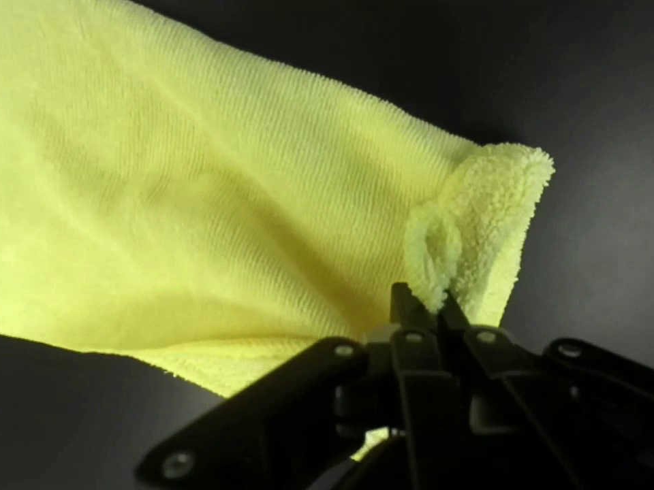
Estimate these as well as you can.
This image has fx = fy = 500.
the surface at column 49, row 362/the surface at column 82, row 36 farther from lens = The surface at column 49, row 362
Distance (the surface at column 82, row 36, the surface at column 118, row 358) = 15 centimeters
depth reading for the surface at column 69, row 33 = 19 centimeters
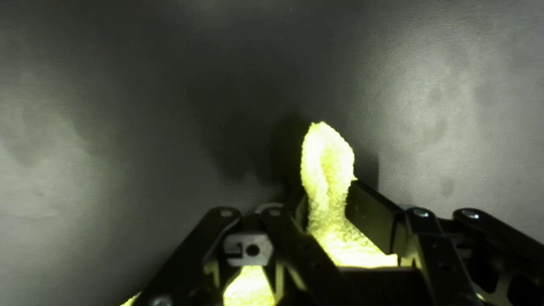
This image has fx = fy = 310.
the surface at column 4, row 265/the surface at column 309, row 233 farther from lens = The surface at column 4, row 265
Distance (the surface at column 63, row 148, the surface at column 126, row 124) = 4 centimeters
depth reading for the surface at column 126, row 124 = 16 centimeters
